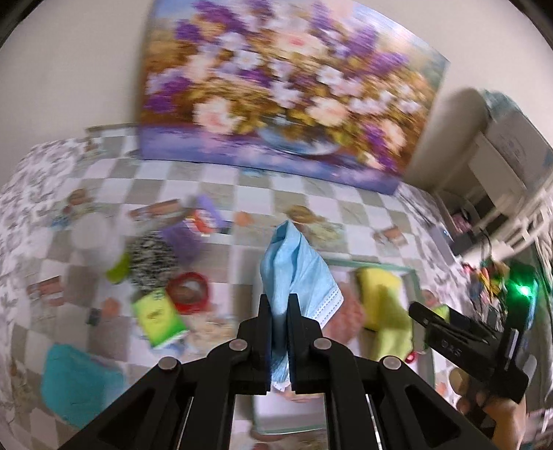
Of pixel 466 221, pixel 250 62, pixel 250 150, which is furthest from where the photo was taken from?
pixel 466 221

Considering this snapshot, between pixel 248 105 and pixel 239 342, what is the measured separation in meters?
0.39

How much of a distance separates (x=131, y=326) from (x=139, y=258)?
9.0 cm

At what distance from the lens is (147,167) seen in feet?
1.25

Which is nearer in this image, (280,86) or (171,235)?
(171,235)

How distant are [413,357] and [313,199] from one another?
33.6cm

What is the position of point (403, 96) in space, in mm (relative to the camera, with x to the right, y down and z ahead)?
(263, -273, 361)

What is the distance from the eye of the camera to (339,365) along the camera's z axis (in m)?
0.06

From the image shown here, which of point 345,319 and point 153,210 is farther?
point 153,210

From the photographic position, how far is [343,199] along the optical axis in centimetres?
45.3

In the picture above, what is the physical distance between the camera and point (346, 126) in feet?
1.32

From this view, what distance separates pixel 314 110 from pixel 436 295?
1.464 ft

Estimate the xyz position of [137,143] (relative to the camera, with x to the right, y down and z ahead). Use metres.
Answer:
(-0.299, -0.182, 0.403)

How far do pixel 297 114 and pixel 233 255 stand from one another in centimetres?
27.5

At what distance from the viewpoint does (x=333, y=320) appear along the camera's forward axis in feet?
0.78

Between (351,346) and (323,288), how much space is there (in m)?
0.22

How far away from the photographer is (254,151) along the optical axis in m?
0.42

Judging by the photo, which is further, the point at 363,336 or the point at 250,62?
the point at 250,62

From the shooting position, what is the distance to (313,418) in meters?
0.21

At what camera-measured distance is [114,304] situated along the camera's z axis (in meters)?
0.23

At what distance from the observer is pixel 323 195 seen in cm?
44.2

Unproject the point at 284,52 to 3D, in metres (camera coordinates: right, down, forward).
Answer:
(0.015, -0.297, 0.304)

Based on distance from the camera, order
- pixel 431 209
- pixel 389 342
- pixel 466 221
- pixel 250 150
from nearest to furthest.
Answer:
pixel 389 342 → pixel 250 150 → pixel 431 209 → pixel 466 221
